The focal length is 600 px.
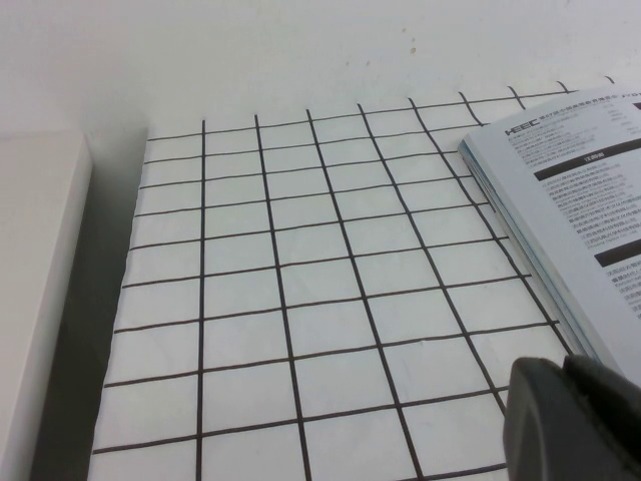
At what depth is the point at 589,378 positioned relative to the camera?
0.10 m

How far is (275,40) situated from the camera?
1.748 ft

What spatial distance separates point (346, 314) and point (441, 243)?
0.09 meters

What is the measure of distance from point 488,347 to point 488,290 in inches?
1.84

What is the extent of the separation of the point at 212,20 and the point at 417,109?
19.9 cm

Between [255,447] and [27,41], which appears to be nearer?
[255,447]

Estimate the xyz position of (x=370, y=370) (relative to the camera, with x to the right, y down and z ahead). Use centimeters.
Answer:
(2.8, 6.5, 32.1)

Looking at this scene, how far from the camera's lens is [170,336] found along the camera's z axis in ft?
1.14

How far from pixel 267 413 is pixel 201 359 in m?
0.05

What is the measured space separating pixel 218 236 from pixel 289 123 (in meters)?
0.18

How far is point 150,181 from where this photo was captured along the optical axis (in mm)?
488

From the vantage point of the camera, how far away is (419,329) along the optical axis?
1.126 ft

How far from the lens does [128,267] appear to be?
40.4 centimetres

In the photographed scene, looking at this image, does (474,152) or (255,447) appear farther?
(474,152)

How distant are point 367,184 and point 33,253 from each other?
0.24m

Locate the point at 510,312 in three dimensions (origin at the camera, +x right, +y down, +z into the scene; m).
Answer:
(0.112, 0.037, 0.350)

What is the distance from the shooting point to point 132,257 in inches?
16.14

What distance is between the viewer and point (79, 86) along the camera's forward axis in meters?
0.53

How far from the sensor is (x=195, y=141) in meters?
0.54

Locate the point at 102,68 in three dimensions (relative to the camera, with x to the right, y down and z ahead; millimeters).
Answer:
(-184, -155, 524)

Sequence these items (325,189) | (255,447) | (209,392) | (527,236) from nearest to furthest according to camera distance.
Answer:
(255,447), (209,392), (527,236), (325,189)

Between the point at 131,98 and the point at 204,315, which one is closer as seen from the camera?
the point at 204,315

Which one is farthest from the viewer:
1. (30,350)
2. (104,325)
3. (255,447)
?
(104,325)
